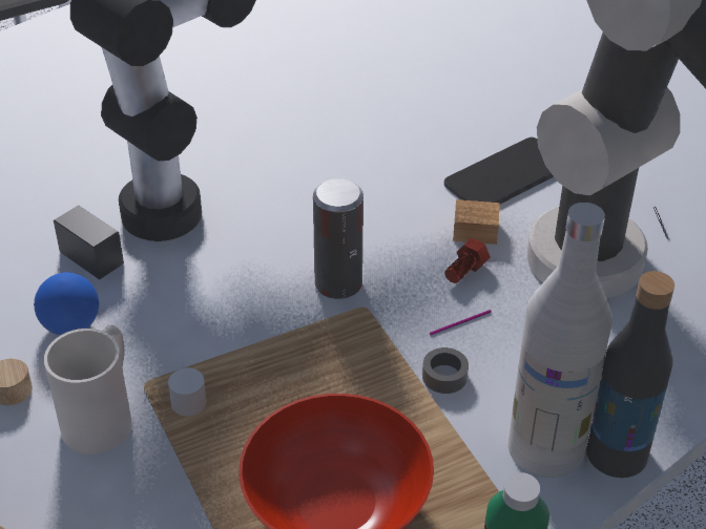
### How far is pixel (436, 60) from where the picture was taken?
approximately 1.73 m

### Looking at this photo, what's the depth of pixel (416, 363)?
approximately 1.32 m

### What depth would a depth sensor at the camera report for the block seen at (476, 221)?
approximately 1.44 m

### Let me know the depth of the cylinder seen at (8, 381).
approximately 1.26 m

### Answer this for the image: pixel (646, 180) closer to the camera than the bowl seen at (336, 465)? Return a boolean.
false

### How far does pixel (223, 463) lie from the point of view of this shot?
approximately 1.21 m

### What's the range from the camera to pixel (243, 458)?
approximately 1.15 m

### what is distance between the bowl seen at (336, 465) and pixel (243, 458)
approximately 0.10 m

